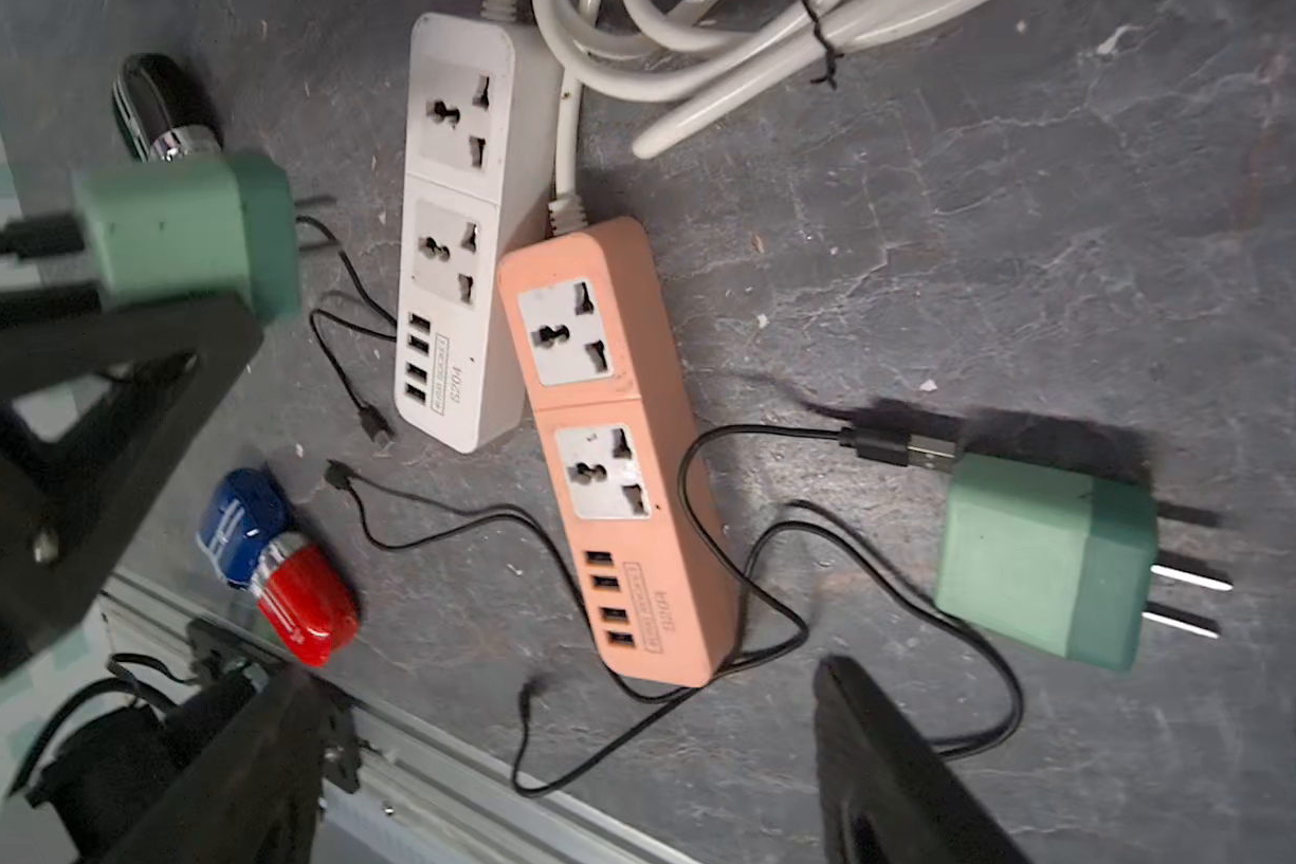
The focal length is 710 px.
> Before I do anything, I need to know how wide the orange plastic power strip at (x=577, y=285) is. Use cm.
5.3 centimetres
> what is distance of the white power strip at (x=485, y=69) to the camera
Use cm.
24.8 centimetres
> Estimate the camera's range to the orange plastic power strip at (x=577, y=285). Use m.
0.247 metres
